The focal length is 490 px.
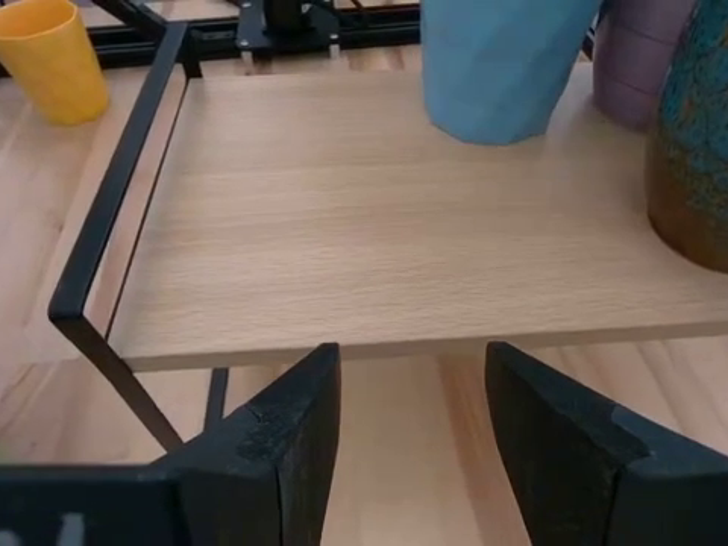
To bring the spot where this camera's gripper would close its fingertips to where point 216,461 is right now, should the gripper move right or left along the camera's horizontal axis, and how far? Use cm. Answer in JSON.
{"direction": "left", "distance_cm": 3.0}

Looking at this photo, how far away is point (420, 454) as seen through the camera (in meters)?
0.307

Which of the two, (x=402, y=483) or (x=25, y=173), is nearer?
(x=402, y=483)

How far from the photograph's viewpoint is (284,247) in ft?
0.737

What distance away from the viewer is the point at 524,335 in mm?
192

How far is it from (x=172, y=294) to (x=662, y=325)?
200 millimetres

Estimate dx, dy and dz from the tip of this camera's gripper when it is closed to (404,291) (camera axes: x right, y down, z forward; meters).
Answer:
(0.005, -0.011, 0.099)

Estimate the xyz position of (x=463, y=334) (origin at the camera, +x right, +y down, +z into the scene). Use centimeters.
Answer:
(3.9, 2.4, 19.3)

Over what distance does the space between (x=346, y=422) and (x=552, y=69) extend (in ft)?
0.779

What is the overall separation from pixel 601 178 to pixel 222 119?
0.212m

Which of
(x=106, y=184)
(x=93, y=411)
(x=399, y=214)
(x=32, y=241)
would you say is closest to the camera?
(x=106, y=184)

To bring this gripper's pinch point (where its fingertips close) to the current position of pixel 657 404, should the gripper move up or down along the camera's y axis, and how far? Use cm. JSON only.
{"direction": "down", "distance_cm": 6.9}

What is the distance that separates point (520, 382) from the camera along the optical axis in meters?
0.085

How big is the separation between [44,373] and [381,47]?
52.6cm

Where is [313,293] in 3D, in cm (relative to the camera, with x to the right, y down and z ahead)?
(-2.1, 0.9, 20.8)

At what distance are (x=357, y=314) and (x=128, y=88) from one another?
529mm

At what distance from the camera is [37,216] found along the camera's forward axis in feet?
1.484

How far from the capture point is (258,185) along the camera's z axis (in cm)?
25.2

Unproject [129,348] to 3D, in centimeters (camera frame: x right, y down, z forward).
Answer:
(-9.0, 2.9, 19.1)

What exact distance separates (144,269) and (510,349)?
6.80 inches

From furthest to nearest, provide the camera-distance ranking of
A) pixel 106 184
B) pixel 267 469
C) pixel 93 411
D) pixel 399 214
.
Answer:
pixel 93 411
pixel 399 214
pixel 106 184
pixel 267 469

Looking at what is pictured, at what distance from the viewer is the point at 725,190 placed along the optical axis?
165mm

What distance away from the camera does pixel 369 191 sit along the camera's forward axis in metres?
0.248

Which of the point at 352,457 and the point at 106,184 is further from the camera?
the point at 352,457

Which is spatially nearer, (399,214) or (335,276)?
(335,276)

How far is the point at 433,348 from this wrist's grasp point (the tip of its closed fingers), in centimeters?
8.9

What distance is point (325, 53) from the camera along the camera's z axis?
626 mm
